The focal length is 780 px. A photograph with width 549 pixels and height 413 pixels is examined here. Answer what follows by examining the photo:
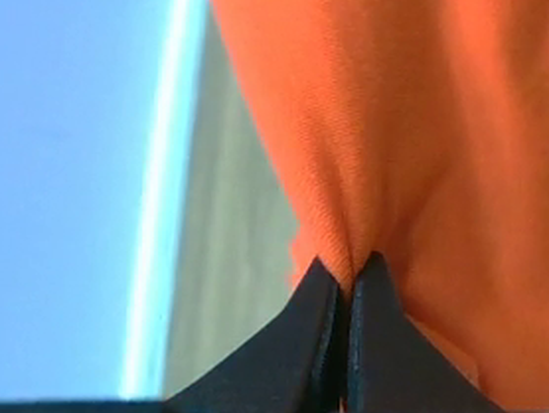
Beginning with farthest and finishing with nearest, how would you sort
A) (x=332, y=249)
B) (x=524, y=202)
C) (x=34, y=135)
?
(x=34, y=135) → (x=524, y=202) → (x=332, y=249)

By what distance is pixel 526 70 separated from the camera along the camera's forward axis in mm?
161

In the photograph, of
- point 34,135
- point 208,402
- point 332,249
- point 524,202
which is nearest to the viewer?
point 208,402

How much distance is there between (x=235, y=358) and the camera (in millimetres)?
94

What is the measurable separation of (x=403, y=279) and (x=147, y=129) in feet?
1.227

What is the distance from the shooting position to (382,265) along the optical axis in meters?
0.132

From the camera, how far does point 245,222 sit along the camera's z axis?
0.413 m

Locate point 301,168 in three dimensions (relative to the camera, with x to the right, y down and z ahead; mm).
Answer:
(5, -7, 137)

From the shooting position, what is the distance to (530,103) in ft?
0.528

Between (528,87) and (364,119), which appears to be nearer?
(364,119)

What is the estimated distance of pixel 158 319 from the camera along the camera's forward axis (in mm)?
477

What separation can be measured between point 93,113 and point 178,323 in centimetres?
13.3

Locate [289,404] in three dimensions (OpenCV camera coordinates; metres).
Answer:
(0.002, 0.020, 0.078)

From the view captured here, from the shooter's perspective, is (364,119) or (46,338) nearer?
(364,119)

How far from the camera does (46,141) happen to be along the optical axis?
46.1 cm

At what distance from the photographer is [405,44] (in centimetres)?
15.0

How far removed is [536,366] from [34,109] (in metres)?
0.363

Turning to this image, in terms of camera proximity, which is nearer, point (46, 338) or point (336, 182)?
point (336, 182)

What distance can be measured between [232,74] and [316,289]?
321 mm

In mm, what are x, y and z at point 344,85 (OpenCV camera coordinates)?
(13, -22, 140)

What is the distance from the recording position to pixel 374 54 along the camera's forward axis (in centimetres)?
14.4

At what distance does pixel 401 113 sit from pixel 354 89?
0.036 feet

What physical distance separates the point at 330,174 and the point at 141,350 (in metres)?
0.380
